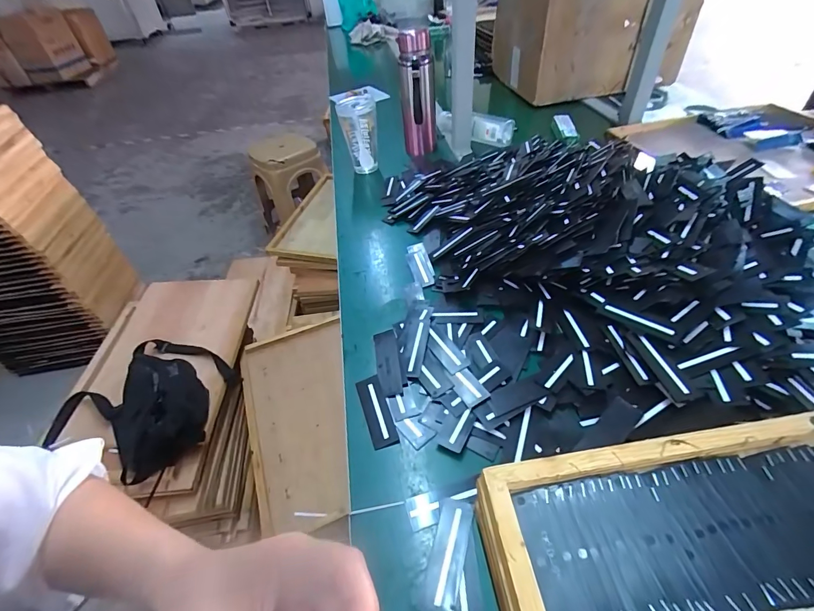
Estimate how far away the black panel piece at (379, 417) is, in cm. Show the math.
Endpoints: (365, 379), (387, 446)
Real size ≈ 8.5 cm
Apparent size = √((387 - 365)² + (446 - 379)²) = 71 px
Focal length ≈ 380 px
Distance = focal length × real size / apparent size = 380 × 8.5 / 71 = 45.5 cm
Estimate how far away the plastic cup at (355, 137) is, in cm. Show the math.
Endpoints: (351, 95), (374, 171)
Real size ≈ 17.8 cm
Apparent size = √((374 - 351)² + (171 - 95)²) = 79 px
Distance = focal length × real size / apparent size = 380 × 17.8 / 79 = 85.6 cm
